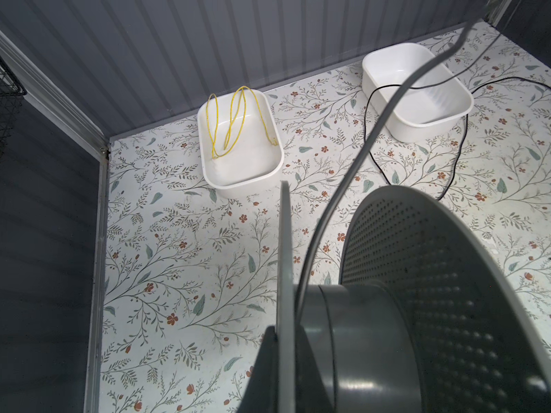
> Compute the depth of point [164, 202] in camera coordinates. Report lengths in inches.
Roughly 20.4 inches
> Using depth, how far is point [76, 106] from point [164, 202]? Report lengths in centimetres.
Roughly 32.7 centimetres
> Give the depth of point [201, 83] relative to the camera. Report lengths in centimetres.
Roughly 61.9 centimetres
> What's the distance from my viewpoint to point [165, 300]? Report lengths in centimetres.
Roughly 42.4 centimetres
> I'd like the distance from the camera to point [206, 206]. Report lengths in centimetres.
Roughly 49.9 centimetres
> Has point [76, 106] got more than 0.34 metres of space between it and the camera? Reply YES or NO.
YES
